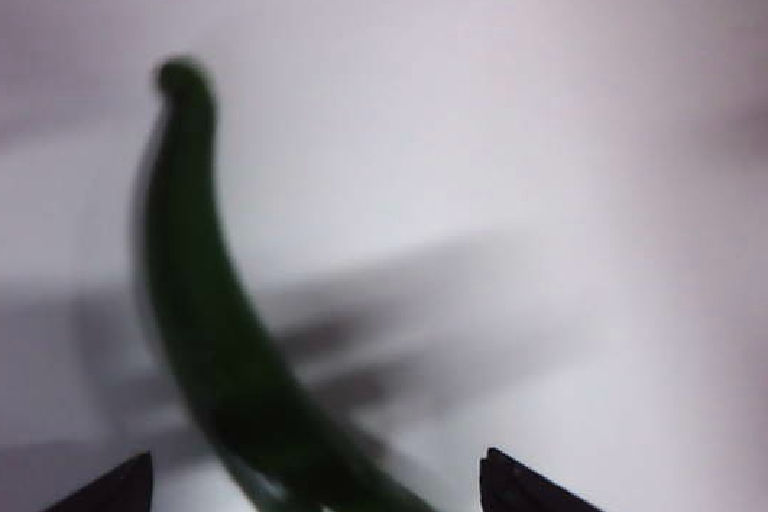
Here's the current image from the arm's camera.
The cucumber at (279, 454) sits 0.01 metres from the gripper's fingertips.
